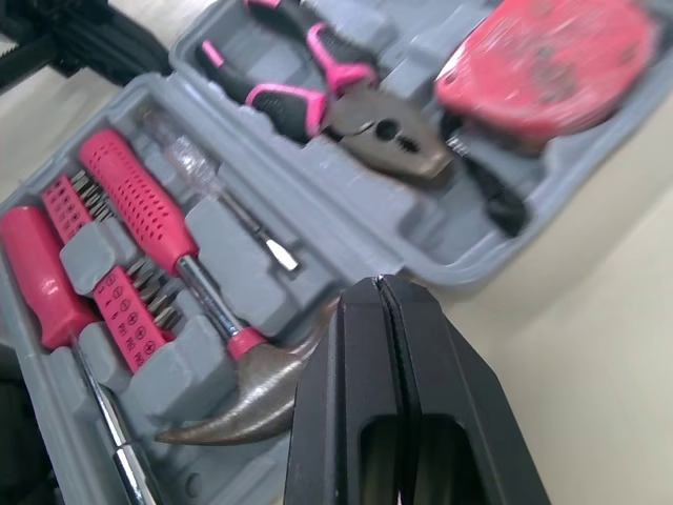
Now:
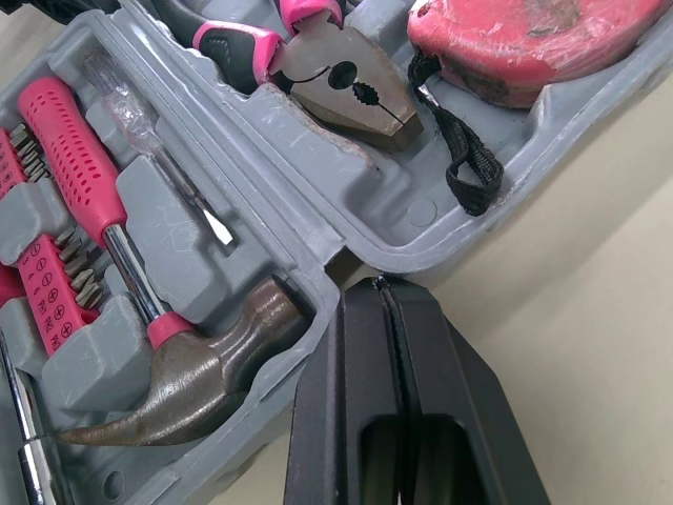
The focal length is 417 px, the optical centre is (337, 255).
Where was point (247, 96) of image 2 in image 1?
[302, 146]
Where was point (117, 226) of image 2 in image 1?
[188, 257]
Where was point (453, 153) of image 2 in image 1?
[485, 190]
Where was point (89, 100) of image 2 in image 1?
[142, 149]
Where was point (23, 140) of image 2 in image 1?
[85, 184]
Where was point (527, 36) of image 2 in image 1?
[536, 102]
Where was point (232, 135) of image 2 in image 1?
[292, 178]
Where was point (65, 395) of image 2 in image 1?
[155, 403]
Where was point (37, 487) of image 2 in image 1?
[134, 486]
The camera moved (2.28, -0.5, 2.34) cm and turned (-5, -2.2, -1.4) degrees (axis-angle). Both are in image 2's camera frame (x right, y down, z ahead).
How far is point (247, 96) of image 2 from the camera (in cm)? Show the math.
Same point in image 1: (302, 146)
Lens distortion: small
With the camera's turn undone = (302, 146) rotated by (5, 2.2, 1.4) degrees = (321, 106)
Parallax in x = 321 − 247 = 74 px
Pixels from centre = 321 − 337 = -16 px
Depth = (focal length × move right − pixels from centre × move ahead) / parallax = (417 × 2.28 − (-16) × 2.34) / 74 = (950.76 − (-37.44)) / 74 = 988.2 / 74 = 13.4 cm
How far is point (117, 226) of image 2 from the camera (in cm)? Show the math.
Same point in image 1: (188, 257)
Lens distortion: small
With the camera's turn undone = (188, 257) rotated by (5, 2.2, 1.4) degrees = (206, 217)
Parallax in x = 206 − 117 = 89 px
Pixels from centre = 206 − 337 = -131 px
Depth = (focal length × move right − pixels from centre × move ahead) / parallax = (417 × 2.28 − (-131) × 2.34) / 89 = (950.76 − (-306.54)) / 89 = 1257.3 / 89 = 14.1 cm
